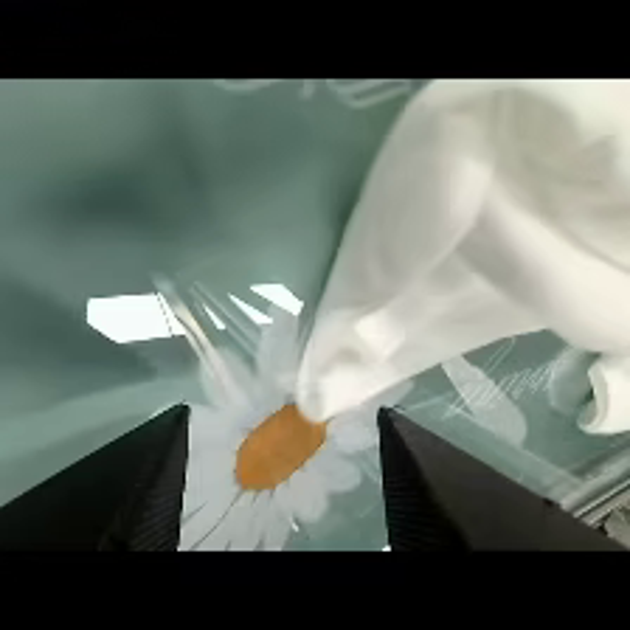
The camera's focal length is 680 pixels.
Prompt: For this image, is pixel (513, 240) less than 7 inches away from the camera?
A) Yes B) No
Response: B

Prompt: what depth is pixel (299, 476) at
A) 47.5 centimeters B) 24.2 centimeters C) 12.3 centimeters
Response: B

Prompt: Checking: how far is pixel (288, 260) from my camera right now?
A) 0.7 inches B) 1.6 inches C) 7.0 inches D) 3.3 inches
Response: C

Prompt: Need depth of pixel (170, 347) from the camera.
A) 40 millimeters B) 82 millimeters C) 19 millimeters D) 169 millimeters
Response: D

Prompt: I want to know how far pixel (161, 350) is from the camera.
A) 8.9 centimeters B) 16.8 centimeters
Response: B

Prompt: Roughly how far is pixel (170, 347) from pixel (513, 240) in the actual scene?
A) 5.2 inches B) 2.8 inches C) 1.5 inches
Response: A

